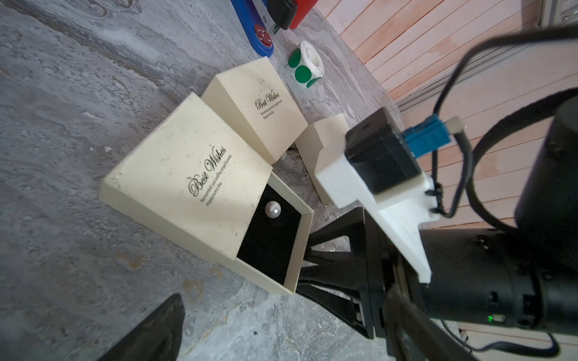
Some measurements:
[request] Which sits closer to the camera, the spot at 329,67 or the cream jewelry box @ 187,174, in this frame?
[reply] the cream jewelry box @ 187,174
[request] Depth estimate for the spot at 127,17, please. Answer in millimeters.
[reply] approximately 158 millimeters
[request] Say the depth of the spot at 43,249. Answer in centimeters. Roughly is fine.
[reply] approximately 10 centimeters
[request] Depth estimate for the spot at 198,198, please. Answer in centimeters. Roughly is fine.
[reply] approximately 12 centimeters
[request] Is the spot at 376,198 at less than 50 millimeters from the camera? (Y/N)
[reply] N
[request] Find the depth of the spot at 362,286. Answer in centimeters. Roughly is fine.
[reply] approximately 13 centimeters
